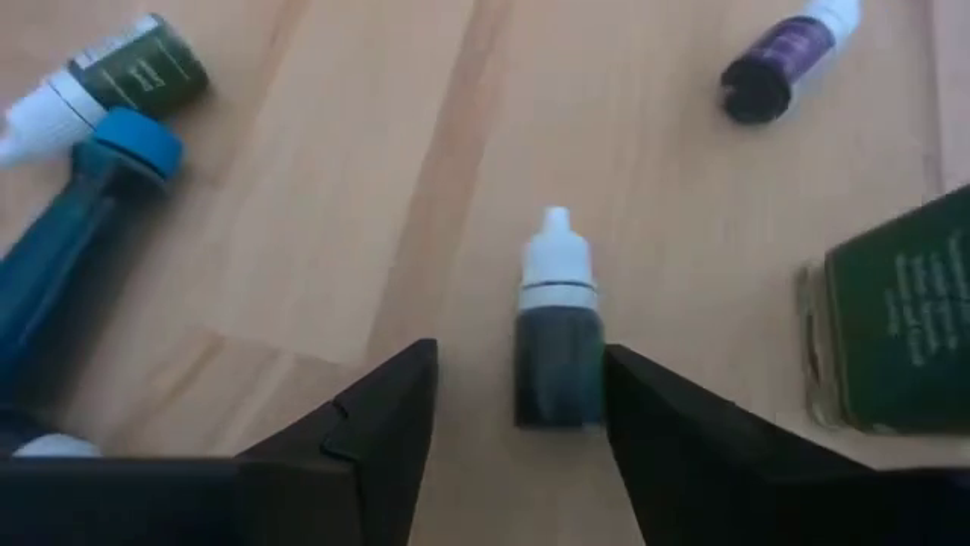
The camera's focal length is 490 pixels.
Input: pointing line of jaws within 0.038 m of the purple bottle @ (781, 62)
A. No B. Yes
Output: A
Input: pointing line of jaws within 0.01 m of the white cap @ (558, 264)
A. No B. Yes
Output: A
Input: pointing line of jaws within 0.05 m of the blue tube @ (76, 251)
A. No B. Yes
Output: A
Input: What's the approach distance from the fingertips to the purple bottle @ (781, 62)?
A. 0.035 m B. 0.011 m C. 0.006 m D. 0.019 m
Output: A
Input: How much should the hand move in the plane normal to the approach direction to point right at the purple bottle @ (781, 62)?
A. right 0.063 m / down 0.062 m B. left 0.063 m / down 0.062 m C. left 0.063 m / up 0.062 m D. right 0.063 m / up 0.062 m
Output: D
